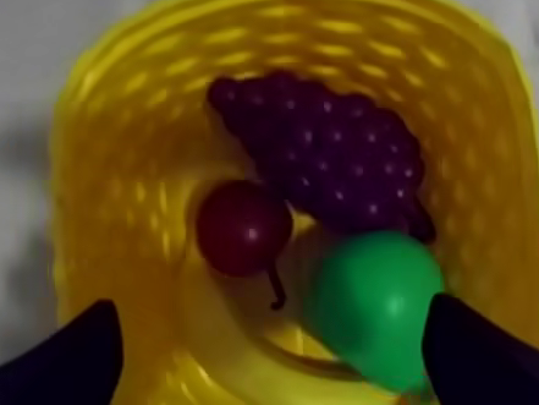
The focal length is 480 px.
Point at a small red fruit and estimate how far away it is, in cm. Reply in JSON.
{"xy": [242, 226], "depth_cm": 23.7}
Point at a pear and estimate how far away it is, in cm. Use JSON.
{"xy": [373, 301], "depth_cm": 21.4}
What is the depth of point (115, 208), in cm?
21.8
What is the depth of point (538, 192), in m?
0.162
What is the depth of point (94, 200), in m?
0.200
